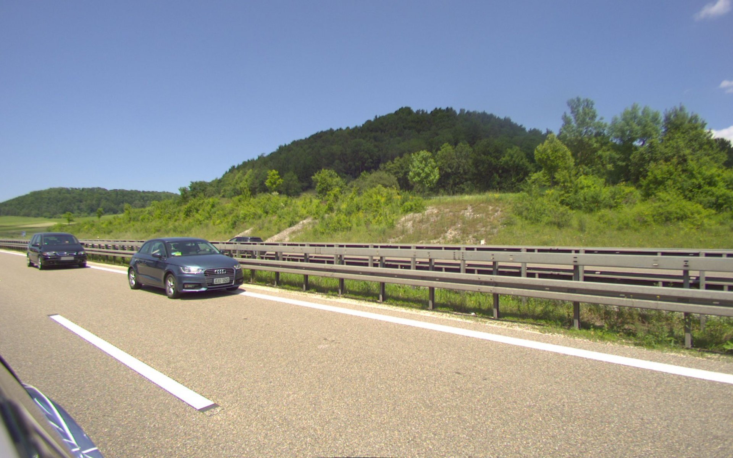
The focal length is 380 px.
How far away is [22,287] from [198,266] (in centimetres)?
632

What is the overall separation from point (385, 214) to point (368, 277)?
32414 mm

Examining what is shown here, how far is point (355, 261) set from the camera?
1064cm

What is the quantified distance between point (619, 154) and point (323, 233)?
34.3 meters

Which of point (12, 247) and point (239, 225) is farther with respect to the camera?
point (239, 225)

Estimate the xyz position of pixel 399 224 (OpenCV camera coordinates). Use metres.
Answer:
(4.09, -0.37, 40.31)

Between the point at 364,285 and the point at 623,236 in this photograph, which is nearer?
the point at 364,285

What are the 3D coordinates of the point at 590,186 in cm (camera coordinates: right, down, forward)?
(1860, -327, 3087)

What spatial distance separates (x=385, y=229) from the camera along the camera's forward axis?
125ft

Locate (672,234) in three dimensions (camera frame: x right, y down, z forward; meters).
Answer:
(18.93, 0.42, 23.15)

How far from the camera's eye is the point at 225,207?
7098cm

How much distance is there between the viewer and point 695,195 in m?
25.5

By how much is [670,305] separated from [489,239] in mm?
26113

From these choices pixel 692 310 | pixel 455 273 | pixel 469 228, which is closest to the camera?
pixel 692 310

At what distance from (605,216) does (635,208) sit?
187 cm

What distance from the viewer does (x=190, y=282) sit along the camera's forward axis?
896 centimetres

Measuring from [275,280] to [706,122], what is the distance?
49.1 m

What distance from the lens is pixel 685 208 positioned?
79.3 feet

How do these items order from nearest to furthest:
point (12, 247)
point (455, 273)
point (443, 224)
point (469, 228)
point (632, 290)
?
point (632, 290) < point (455, 273) < point (469, 228) < point (443, 224) < point (12, 247)

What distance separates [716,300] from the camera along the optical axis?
15.6ft

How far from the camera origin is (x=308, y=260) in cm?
1192

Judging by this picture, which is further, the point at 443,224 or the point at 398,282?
the point at 443,224

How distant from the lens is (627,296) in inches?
208
